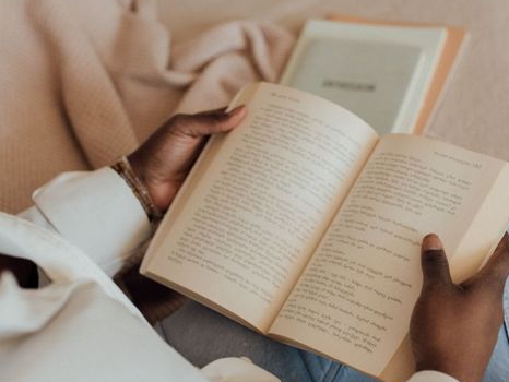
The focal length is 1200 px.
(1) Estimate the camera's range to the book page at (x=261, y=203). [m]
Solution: 1.012 m.
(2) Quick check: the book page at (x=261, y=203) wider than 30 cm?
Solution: No.
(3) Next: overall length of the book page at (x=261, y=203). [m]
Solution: 0.200 m.
